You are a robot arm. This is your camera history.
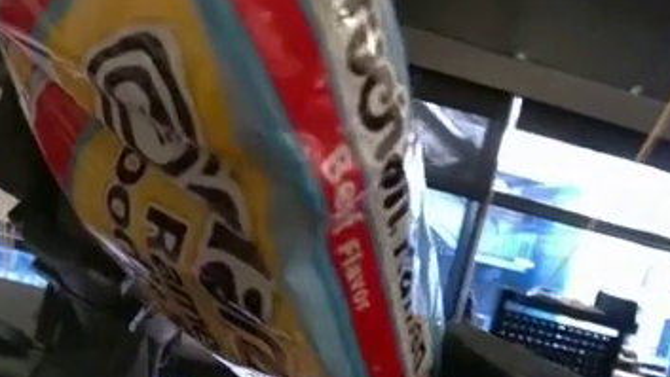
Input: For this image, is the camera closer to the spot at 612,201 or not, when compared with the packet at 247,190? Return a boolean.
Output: False
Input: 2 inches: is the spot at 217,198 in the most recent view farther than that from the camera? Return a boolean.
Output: True
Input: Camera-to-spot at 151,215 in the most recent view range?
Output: 3.1 inches
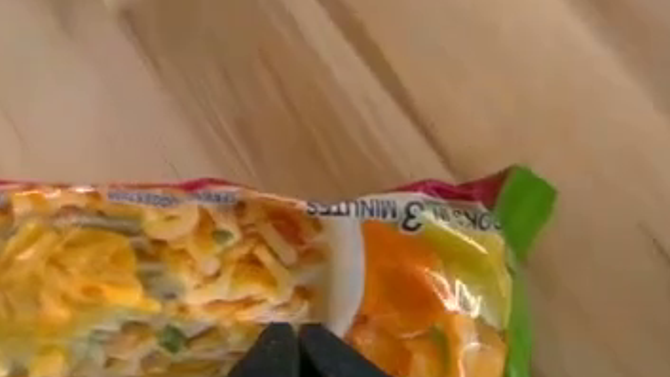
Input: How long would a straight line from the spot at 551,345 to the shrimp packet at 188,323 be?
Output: 3.1 inches
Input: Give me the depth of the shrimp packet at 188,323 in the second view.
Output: 4.3 inches
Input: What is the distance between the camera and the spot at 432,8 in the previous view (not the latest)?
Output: 139.8 inches
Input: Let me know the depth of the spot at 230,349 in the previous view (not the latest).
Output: 3.5 inches
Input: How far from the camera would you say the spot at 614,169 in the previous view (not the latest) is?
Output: 156.0 inches
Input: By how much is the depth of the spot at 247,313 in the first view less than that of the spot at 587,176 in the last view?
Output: 2.6 inches
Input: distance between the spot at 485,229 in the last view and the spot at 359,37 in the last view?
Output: 2.3 inches
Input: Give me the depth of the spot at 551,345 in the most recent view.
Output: 5.4 inches
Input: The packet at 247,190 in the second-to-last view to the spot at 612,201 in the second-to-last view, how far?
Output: 166.6 inches
